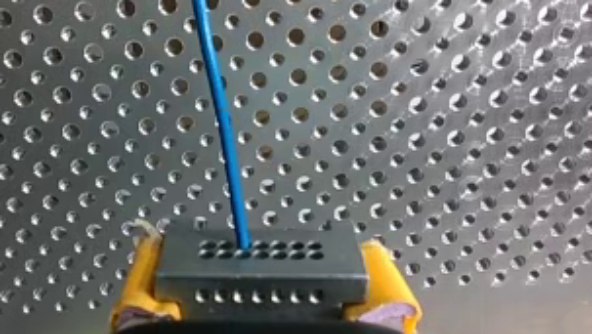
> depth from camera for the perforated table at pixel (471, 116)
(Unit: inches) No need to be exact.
12 in
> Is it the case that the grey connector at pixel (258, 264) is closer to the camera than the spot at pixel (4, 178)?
yep
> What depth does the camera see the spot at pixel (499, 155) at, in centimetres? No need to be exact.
31 cm
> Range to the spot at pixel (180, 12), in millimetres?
270 mm
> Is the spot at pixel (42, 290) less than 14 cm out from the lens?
nope
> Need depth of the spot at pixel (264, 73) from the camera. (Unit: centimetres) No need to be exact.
28 cm
